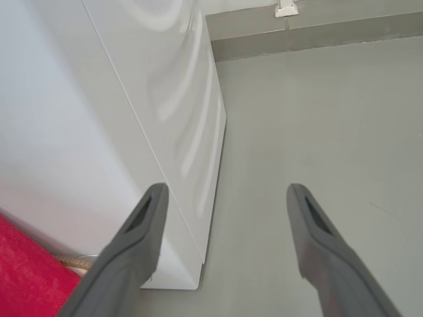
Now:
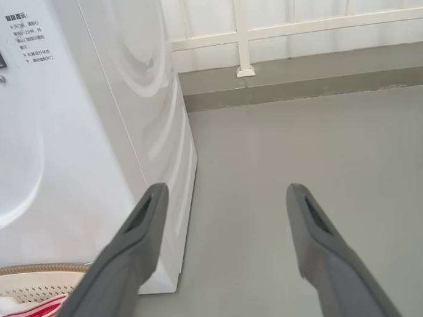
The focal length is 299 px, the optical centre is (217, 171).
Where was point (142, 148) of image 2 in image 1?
[147, 104]
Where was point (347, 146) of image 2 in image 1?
[417, 104]
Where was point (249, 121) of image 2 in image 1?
[289, 72]
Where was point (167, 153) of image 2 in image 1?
[187, 111]
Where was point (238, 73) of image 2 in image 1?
[278, 12]
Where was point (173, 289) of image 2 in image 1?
[193, 285]
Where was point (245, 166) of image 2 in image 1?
[284, 128]
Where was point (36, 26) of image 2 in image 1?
out of view
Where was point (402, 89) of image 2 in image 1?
out of view
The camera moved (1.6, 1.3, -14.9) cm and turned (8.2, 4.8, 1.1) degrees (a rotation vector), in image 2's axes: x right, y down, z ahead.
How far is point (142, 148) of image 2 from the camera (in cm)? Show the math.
In image 1: (147, 104)
Lens distortion: small
Corrected for the turn = (147, 104) rotated by (-8.2, -4.8, -1.1) degrees = (121, 148)
Disparity in x = 121 - 142 = -21 px
Pixels from centre = 121 - 217 = -96 px
Depth = (focal length * move right - pixels from centre * move ahead) / disparity = (299 * 1.6 - (-96) * (-14.9)) / (-21) = (478.4 - 1430.4) / (-21) = -952 / (-21) = 45.3 cm
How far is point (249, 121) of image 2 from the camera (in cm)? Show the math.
In image 1: (289, 72)
Lens distortion: small
Corrected for the turn = (289, 72) rotated by (-8.2, -4.8, -1.1) degrees = (259, 118)
Disparity in x = 259 - 249 = 10 px
Pixels from centre = 259 - 217 = 42 px
Depth = (focal length * move right - pixels from centre * move ahead) / disparity = (299 * 1.6 - 42 * (-14.9)) / 10 = (478.4 - (-625.8)) / 10 = 1104.2 / 10 = 110.4 cm
